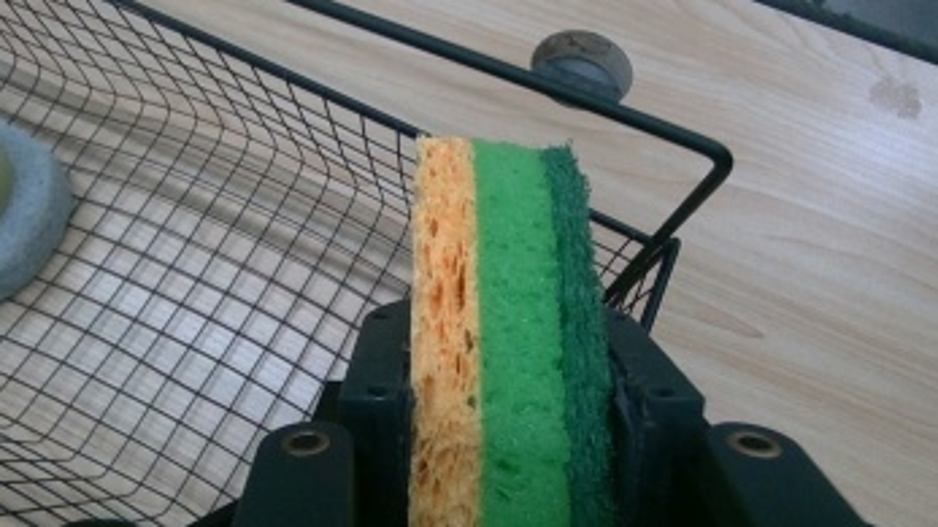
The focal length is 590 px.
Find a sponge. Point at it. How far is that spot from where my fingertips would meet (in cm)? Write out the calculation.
Where the fingertips would meet: at (488, 344), depth ≈ 11.2 cm
Sponge: at (512, 501), depth ≈ 7.2 cm
Ahead = object depth − fingertip depth = 7.2 − 11.2 = -4.0 cm
Right of the fingertips ≈ 0.0 cm
Down from the fingertips ≈ 1.7 cm
Total distance = √(ahead² + right² + down²) = √((-4.0)² + 0.0² + 1.7²) = 4.3 cm
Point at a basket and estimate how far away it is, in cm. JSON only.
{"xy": [74, 406], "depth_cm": 21.5}
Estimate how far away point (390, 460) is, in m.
0.08
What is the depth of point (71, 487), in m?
0.21
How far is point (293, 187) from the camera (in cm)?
25.2
